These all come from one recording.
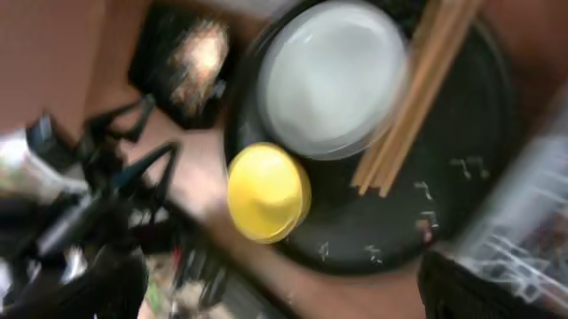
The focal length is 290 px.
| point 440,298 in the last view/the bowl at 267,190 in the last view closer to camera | point 440,298 in the last view |
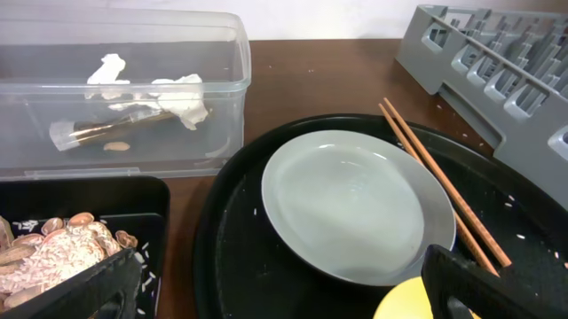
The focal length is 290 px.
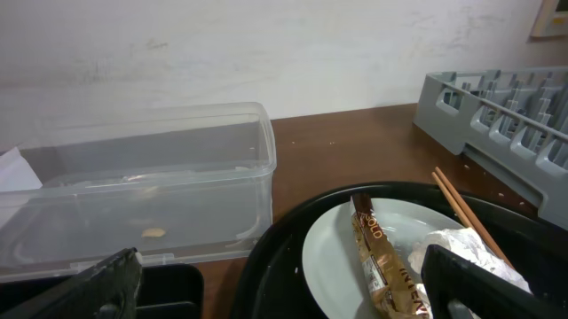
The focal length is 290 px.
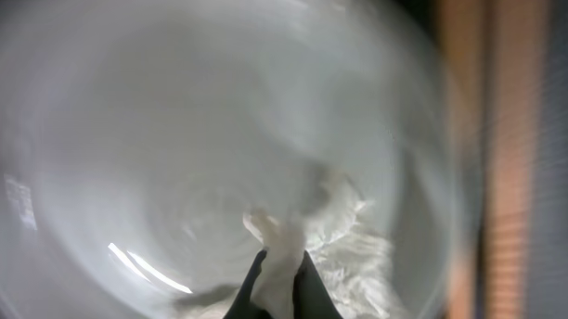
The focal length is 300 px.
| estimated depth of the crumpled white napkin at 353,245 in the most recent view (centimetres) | 13.1 |
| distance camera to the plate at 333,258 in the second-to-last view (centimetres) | 30.2 |
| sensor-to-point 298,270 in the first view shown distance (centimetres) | 38.9 |
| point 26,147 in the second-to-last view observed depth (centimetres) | 36.4 |
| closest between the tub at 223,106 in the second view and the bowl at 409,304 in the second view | bowl |
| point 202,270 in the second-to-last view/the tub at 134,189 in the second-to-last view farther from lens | point 202,270 in the second-to-last view |
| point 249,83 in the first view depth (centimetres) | 45.6 |
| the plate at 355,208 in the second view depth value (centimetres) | 29.5 |
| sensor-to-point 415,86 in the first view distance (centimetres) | 30.1 |
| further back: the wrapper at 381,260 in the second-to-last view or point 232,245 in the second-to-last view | point 232,245 in the second-to-last view |
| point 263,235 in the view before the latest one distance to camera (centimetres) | 30.9 |
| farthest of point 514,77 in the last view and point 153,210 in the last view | point 153,210 in the last view |
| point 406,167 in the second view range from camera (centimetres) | 33.2 |
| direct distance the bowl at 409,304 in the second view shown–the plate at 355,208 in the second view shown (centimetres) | 11.5 |
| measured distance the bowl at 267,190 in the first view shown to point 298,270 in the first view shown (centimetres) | 11.8 |
